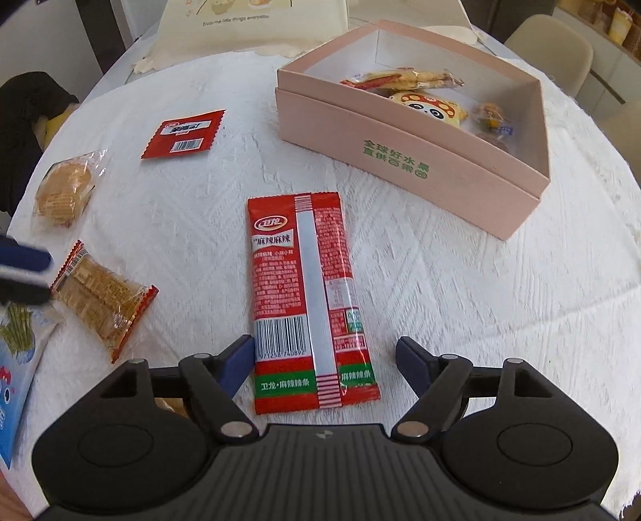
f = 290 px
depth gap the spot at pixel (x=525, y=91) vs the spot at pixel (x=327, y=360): 3 inches
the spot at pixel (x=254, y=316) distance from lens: 6 inches
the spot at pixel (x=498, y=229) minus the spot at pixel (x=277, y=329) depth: 1 inch
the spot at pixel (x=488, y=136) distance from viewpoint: 9 inches
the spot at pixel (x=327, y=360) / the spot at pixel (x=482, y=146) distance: 6 inches
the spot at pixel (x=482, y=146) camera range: 6 inches
